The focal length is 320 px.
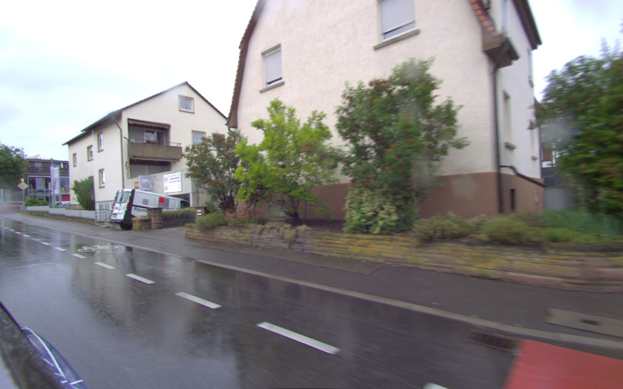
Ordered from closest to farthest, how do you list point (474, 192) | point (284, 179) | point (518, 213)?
point (518, 213), point (474, 192), point (284, 179)

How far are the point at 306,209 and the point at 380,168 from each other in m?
2.76

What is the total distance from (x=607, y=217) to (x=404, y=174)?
3283mm

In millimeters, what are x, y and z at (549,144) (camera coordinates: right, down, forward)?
(5230, -1019, 6970)

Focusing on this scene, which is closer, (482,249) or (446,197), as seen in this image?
(482,249)

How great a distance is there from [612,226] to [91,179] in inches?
1293

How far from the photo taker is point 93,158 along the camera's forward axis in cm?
2674

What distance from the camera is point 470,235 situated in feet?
17.9

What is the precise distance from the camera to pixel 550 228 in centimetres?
485

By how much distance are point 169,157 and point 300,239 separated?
1952 cm

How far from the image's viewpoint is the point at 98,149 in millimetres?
26063

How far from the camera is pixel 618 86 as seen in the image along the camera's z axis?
5.06m

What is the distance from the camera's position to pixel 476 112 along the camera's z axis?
287 inches

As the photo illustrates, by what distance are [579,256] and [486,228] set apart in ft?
4.30

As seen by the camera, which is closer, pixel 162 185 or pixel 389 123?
pixel 389 123

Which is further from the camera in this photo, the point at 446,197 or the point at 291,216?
the point at 291,216

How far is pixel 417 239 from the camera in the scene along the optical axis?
5.77 meters

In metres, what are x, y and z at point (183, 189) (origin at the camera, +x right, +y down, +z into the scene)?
(-6.41, -0.21, 16.90)

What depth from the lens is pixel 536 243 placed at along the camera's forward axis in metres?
4.68

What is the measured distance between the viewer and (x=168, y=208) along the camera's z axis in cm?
1660

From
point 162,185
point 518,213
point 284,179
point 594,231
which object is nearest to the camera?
point 594,231

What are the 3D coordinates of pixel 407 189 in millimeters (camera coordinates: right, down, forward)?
(1978, -82, 6350)

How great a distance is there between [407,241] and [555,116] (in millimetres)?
3933
